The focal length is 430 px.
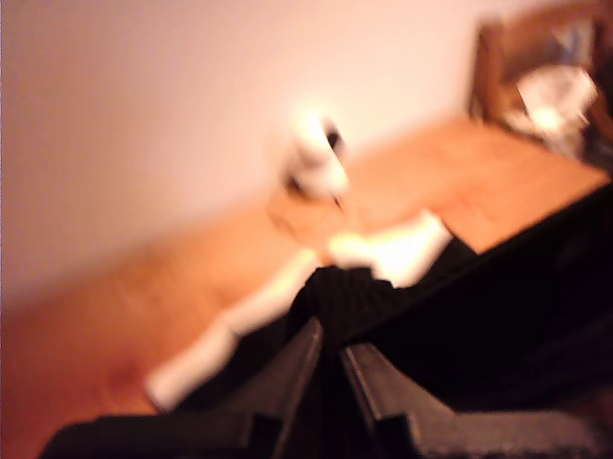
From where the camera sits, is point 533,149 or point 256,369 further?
point 533,149

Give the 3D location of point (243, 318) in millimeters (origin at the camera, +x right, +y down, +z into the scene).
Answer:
(-94, 104, 554)

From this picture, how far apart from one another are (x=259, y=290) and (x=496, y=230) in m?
0.346

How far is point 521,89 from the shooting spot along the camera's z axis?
89.3cm

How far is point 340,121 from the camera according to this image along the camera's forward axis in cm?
73.6

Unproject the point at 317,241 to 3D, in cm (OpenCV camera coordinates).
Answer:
(0.0, 0.5, 65.1)

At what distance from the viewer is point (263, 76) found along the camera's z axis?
0.614m

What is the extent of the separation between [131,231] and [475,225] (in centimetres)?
50.4

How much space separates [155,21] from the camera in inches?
19.77

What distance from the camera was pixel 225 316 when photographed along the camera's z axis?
21.99 inches

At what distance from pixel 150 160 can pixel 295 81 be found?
238 millimetres

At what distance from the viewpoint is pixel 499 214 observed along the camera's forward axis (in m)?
0.645

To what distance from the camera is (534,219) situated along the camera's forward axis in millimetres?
627

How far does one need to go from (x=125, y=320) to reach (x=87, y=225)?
144 millimetres

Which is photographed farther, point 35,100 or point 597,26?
point 597,26

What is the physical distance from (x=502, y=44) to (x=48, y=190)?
0.791 meters

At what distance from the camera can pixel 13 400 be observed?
50.0 cm

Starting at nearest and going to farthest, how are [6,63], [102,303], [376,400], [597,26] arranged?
1. [376,400]
2. [6,63]
3. [102,303]
4. [597,26]

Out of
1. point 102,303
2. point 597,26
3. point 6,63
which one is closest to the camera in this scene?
point 6,63

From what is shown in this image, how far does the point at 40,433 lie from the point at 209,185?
1.240ft

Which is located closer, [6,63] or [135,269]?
[6,63]

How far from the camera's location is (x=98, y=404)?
485 mm

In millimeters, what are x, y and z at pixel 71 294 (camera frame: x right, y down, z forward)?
(-353, 80, 625)
